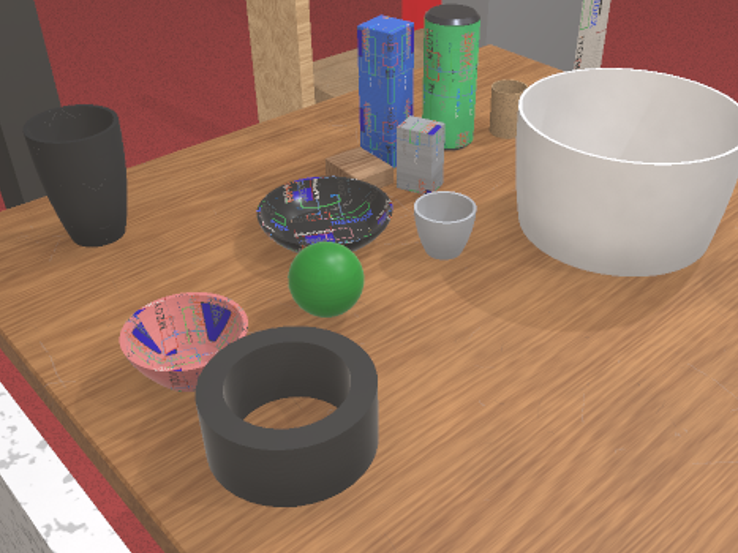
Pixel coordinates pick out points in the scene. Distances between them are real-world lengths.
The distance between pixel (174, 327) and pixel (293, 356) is 106 millimetres.
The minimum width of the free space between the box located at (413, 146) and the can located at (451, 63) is 59 millimetres.
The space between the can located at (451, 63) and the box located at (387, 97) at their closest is 24 millimetres.
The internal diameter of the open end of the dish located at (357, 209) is 108 millimetres.
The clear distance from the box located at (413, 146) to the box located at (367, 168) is 7 millimetres.
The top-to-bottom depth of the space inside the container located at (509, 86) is 47 millimetres.
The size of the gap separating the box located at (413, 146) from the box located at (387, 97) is 20 millimetres.
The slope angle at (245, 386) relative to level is 90 deg.
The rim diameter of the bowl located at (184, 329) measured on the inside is 77 millimetres.
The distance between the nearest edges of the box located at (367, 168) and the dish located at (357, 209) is 14 millimetres.
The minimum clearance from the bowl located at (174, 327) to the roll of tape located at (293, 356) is 4 millimetres.
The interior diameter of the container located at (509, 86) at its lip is 35 millimetres.
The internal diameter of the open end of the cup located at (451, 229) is 46 millimetres.
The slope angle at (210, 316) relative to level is 63 deg.
